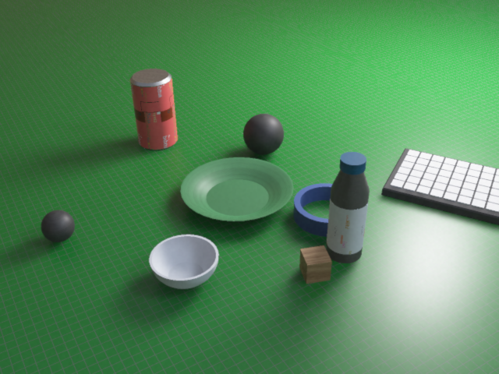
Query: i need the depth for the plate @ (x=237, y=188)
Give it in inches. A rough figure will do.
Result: 34 inches
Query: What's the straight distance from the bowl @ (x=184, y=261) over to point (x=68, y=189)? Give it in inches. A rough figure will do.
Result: 10 inches
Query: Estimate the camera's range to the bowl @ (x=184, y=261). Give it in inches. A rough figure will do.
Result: 28 inches
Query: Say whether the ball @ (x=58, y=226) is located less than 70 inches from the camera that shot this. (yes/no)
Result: yes
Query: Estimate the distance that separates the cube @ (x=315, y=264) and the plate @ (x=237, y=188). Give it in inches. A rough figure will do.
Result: 9 inches
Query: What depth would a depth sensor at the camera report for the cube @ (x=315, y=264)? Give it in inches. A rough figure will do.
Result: 27 inches
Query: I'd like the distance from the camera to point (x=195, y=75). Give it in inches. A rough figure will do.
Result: 48 inches
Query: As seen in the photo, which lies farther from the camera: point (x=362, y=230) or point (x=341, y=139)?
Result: point (x=341, y=139)
